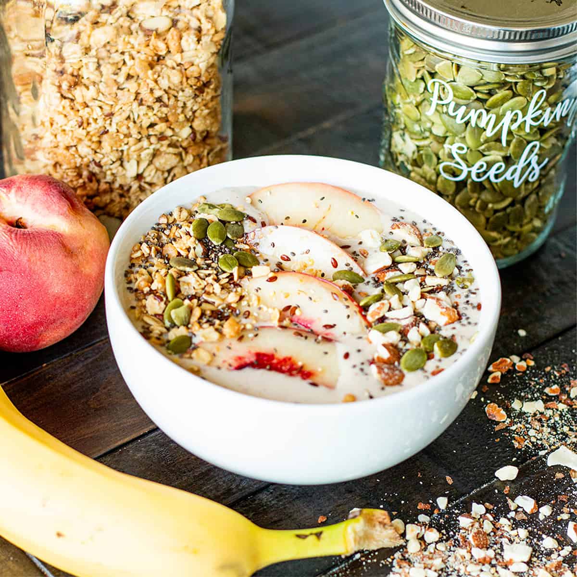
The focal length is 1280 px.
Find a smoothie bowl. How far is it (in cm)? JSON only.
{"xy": [302, 314], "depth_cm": 49.9}
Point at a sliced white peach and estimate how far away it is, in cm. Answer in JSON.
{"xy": [280, 354], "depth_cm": 48.2}
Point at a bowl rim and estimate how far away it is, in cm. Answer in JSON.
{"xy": [306, 406], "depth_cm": 45.4}
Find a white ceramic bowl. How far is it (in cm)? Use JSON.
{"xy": [278, 421], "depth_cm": 45.6}
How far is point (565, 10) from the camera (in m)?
0.54
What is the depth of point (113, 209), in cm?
60.4
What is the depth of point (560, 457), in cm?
52.8
